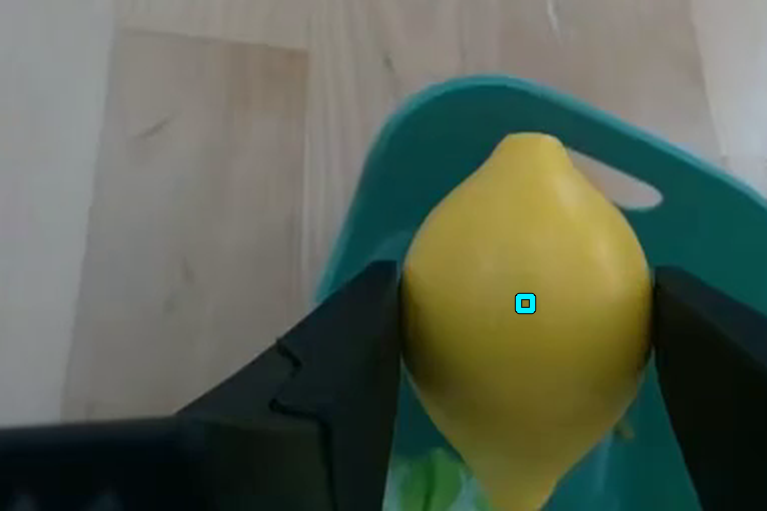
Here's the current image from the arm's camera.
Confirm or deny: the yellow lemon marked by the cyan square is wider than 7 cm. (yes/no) no
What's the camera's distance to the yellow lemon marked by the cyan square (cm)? 9.2
